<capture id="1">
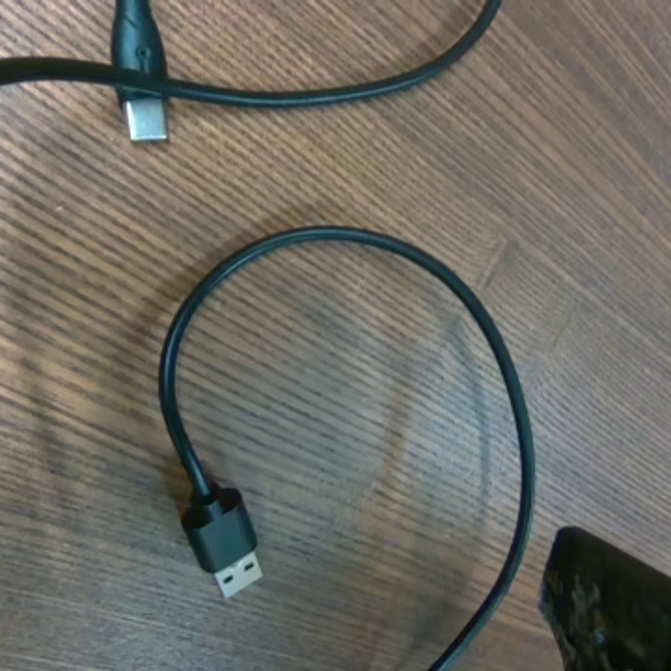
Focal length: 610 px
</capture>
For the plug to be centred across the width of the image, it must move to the right.
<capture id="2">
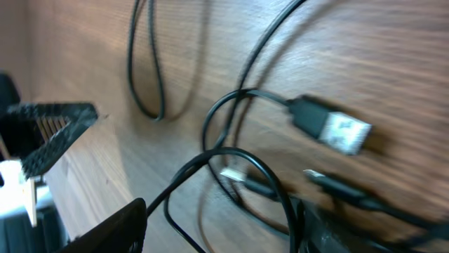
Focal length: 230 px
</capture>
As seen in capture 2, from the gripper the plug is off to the right.
